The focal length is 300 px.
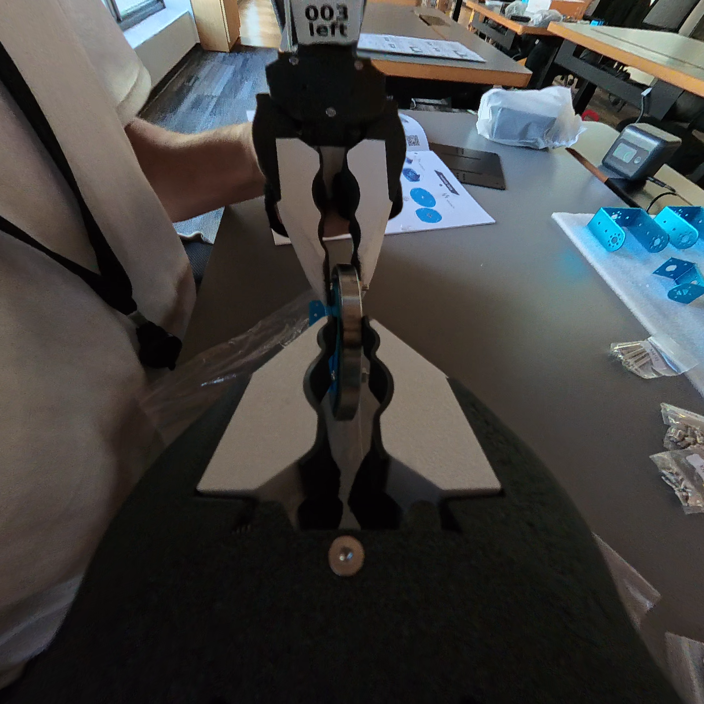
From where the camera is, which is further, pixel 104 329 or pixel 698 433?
pixel 698 433

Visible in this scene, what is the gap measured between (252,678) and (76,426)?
18.8 centimetres

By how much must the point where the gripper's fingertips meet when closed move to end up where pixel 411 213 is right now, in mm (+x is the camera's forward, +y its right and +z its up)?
(236, 79, 167)

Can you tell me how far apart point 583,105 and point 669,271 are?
7.693 ft

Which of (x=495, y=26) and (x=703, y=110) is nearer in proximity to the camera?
(x=703, y=110)

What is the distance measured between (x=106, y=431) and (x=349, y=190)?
0.213 meters

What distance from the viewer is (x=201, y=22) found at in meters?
3.340

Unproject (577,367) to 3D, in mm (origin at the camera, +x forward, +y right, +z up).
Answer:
(261, 199, -14)

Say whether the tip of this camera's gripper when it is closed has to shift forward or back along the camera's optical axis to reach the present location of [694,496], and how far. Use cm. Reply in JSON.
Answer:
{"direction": "forward", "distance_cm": 4.9}

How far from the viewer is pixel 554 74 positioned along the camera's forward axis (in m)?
2.005

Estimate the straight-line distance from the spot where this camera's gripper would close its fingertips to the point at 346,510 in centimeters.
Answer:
11.8

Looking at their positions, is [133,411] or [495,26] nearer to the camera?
[133,411]

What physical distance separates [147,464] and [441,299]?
0.908 ft

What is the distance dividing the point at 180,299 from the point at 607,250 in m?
0.488

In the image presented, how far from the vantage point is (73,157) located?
166 millimetres

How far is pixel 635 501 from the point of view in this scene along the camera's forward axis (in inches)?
7.82

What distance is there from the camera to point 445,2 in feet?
14.527

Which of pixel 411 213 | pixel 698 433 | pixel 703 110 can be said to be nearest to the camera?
pixel 698 433

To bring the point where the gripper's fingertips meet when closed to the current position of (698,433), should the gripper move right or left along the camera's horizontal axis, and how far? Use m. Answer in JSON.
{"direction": "right", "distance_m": 0.266}

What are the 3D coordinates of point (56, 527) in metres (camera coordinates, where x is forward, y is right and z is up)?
(0.157, -0.157, -0.093)

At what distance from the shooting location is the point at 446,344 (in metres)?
0.265

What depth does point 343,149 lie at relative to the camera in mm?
197

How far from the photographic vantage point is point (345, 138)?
0.189 metres

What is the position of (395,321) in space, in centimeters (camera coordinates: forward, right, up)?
(27.8, 4.1, 2.9)

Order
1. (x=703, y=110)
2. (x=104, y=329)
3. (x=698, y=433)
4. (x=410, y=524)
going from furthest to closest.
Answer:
(x=703, y=110)
(x=698, y=433)
(x=104, y=329)
(x=410, y=524)

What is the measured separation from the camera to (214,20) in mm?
3324

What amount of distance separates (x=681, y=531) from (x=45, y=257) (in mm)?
410
